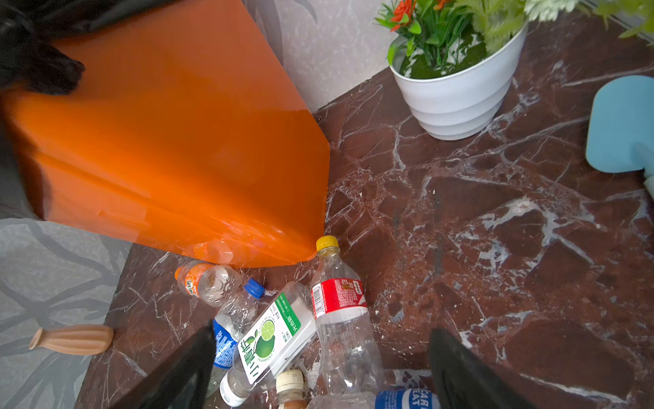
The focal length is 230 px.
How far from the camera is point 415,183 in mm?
317

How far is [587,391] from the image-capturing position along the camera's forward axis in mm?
175

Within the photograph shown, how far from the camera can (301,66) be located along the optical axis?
1.507ft

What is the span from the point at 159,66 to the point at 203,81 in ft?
0.120

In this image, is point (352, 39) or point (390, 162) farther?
point (352, 39)

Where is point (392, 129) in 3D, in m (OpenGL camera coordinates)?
(0.120, 0.117, -0.376)

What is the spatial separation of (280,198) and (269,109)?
0.333 ft

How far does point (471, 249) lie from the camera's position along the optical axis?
0.252 metres

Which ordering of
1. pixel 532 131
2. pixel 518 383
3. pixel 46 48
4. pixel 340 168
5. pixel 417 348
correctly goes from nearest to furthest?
pixel 46 48, pixel 518 383, pixel 417 348, pixel 532 131, pixel 340 168

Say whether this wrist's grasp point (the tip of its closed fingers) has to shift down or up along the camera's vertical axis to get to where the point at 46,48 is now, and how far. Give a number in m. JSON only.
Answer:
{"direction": "up", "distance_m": 0.119}

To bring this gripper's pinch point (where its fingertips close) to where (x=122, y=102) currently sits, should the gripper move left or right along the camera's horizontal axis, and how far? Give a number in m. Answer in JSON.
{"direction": "left", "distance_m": 0.122}

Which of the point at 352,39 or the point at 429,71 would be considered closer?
the point at 429,71

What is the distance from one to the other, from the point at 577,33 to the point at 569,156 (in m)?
0.170

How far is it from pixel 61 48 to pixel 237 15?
0.181 metres

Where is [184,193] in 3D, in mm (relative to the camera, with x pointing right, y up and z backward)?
(-110, 10, -189)

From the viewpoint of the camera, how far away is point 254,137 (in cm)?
24.9

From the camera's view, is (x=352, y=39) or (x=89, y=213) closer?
(x=89, y=213)

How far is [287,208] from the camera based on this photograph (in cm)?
28.9

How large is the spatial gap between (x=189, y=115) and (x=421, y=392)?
0.290 metres

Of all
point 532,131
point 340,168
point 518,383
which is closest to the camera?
point 518,383

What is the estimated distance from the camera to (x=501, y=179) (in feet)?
0.866

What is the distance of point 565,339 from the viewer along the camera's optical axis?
192 millimetres

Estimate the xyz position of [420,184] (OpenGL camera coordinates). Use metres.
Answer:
(0.138, 0.027, -0.312)

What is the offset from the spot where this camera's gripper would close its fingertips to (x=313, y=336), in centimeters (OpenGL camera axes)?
(-0.5, -11.0, -20.8)

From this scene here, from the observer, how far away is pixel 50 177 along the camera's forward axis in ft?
0.516

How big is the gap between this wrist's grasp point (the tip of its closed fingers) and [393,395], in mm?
165

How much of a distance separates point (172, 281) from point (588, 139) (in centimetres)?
71.3
